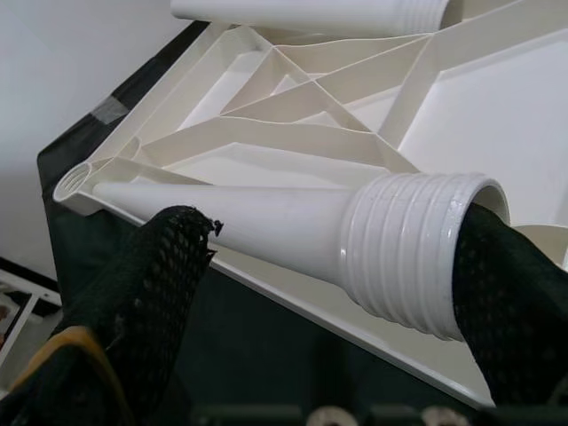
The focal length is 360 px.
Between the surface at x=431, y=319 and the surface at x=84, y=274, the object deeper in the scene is the surface at x=84, y=274.
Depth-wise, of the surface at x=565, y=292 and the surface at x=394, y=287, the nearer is the surface at x=565, y=292.
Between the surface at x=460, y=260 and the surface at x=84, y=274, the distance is 12.9 inches.
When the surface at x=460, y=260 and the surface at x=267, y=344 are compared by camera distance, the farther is the surface at x=267, y=344.
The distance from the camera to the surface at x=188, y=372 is 8.2 inches.
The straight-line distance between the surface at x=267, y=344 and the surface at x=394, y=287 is 5.4 inches.
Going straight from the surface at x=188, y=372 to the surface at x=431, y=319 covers 6.8 inches.
